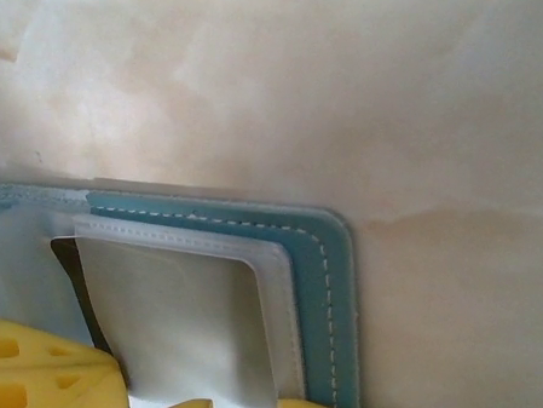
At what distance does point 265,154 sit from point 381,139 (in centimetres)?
1.9

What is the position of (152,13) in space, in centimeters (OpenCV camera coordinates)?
(-1.9, -3.0, 7.7)

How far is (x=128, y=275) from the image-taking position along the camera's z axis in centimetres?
9.7

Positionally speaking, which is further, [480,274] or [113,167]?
[113,167]

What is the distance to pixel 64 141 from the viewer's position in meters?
0.10

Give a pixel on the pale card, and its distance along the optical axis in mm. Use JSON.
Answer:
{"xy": [178, 322], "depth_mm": 95}

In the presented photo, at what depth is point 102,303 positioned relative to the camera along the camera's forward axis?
0.349 feet

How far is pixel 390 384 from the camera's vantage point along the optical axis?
8.2cm

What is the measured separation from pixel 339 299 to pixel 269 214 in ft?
0.06

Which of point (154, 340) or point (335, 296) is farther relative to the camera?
point (154, 340)

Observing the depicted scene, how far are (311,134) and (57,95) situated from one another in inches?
2.22

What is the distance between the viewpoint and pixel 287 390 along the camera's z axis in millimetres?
87

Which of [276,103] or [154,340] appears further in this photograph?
[154,340]

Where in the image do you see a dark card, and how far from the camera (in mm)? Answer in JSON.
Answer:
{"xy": [84, 302], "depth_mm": 114}

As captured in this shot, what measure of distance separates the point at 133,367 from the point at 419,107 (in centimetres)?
8.7

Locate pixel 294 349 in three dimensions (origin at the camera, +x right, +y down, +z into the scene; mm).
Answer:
(4, 26, 83)

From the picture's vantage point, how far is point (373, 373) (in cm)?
8.2

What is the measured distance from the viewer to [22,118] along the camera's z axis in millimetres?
105

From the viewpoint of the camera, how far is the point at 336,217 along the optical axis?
74mm
